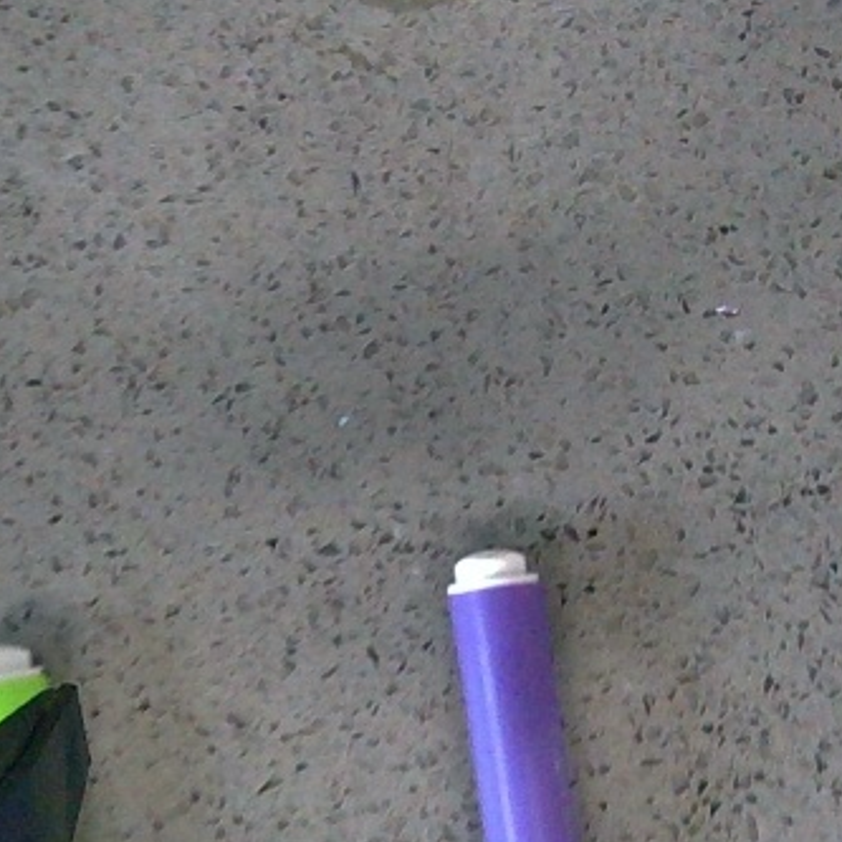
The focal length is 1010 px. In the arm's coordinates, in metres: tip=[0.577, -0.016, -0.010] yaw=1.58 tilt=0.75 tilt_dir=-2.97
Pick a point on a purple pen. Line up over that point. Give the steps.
Purple pen: at (527, 833)
Spot straight below the gripper: (493, 734)
Error right in the picture ≈ 0.005 m
Error up in the picture ≈ -0.015 m
Picture right, in the arm's axes = (cos(yaw), sin(yaw)) = (cos(1.58), sin(1.58)) = (-0.009, 1.000)
Picture up, in the arm's axes = (-sin(yaw), cos(yaw)) = (-1.000, -0.009)
Move = error right × picture right + error up × picture up = 0.005 × (-0.009, 1.000) + (-0.015) × (-1.000, -0.009) = (0.015, 0.005) m
Goal = tip + move = (0.577, -0.016) + (0.015, 0.005) = (0.592, -0.011) m
Distance to move = √(0.015² + 0.005²) = 0.016 m
Lined up before the move (within 0.02 m)? 0.016 < 0.02, so yes
